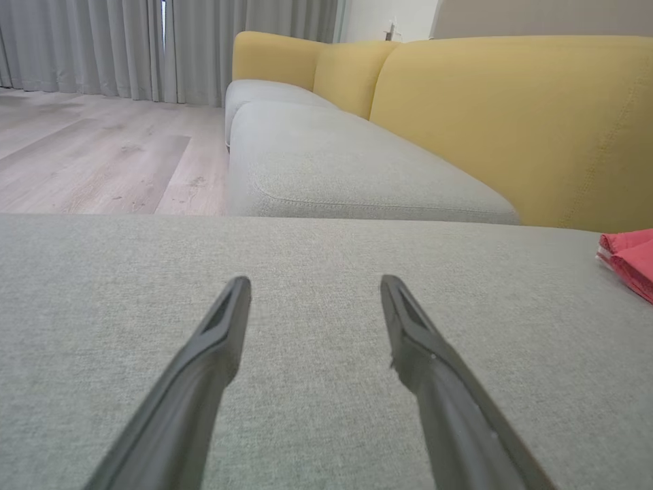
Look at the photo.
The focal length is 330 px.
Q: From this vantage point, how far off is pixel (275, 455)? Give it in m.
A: Around 0.132 meters.
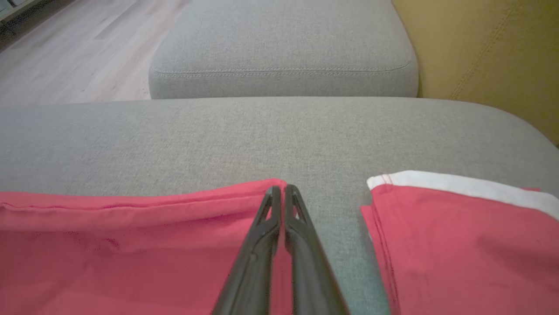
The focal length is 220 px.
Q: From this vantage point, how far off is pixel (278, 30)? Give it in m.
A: Around 0.407 meters.
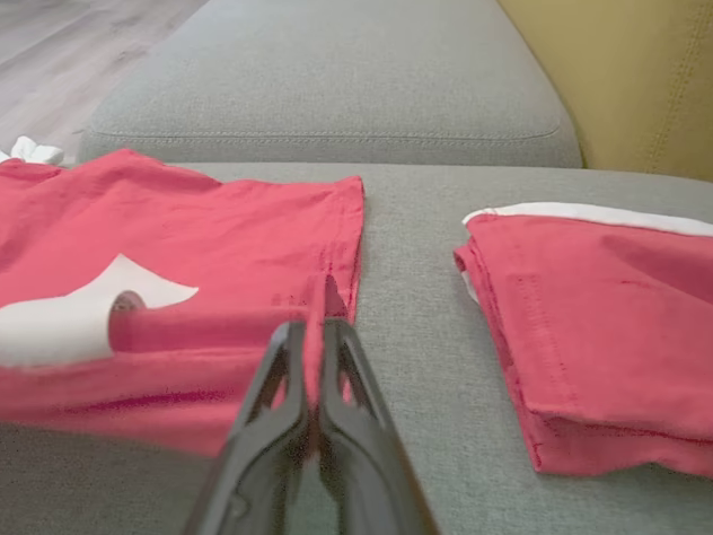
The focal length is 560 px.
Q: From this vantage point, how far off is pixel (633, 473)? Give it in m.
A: Around 0.211 meters.
